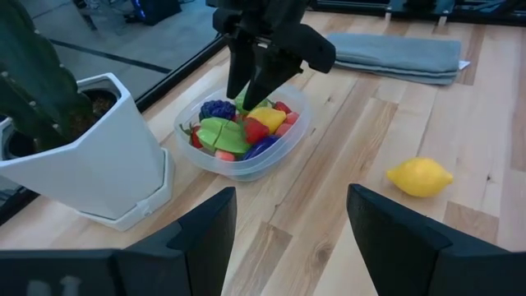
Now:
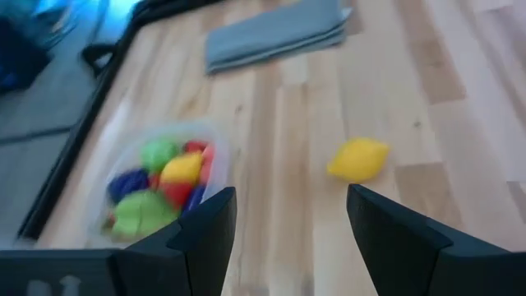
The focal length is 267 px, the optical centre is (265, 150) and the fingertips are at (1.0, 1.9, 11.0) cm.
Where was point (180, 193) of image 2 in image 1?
[256, 133]
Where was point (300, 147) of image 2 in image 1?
[368, 151]
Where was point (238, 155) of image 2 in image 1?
[312, 133]
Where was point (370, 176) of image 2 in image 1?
[421, 195]
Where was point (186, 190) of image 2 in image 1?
[262, 133]
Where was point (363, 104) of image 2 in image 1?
[443, 141]
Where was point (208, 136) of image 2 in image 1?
[296, 107]
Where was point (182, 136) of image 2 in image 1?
[275, 96]
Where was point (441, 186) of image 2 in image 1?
[489, 236]
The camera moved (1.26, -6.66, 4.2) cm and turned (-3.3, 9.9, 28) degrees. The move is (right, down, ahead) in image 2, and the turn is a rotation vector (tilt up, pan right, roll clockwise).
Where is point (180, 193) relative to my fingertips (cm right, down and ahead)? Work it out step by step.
Match in image 1: (256, 133)
Lens distortion: small
With the camera's turn undone = (256, 133) rotated by (3.3, -9.9, -28) degrees = (200, 135)
Disparity in y = 135 − 193 = -58 px
Pixels from centre = 135 − 150 = -15 px
Depth = (focal length × move down − pixels from centre × move ahead) ÷ disparity = (267 × (-6.66) − (-15) × 4.2) ÷ (-58) = (-1778.22 − (-63)) ÷ (-58) = -1715.22 ÷ (-58) = 29.6 cm
Right of the camera = (x − centre x) × depth ÷ focal length = (180 − 265) × 29.6 ÷ 267 = -9.4 cm
Down from the camera = (y − centre y) × depth ÷ focal length = (193 − 150) × 29.6 ÷ 267 = 4.8 cm
From the fingertips = (right, down, depth) − fingertips = (-9.4, 4.8, 29.6) − (1.0, 1.9, 11.0) = (-10.4, 2.9, 18.6) cm
Between the fingers? no
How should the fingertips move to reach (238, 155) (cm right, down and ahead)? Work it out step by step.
Match in image 1: (312, 133)
Lens distortion: small
With the camera's turn undone = (312, 133) rotated by (3.3, -9.9, -28) degrees = (250, 109)
Disparity in y = 109 − 155 = -46 px
Pixels from centre = 109 − 150 = -41 px
Depth = (focal length × move down − pixels from centre × move ahead) ÷ disparity = (267 × (-6.66) − (-41) × 4.2) ÷ (-46) = (-1778.22 − (-172.2)) ÷ (-46) = -1606.02 ÷ (-46) = 34.9 cm
Right of the camera = (x − centre x) × depth ÷ focal length = (238 − 265) × 34.9 ÷ 267 = -3.5 cm
Down from the camera = (y − centre y) × depth ÷ focal length = (155 − 150) × 34.9 ÷ 267 = 0.7 cm
From the fingertips = (right, down, depth) − fingertips = (-3.5, 0.7, 34.9) − (1.0, 1.9, 11.0) = (-4.5, -1.2, 23.9) cm
Between the fingers? no
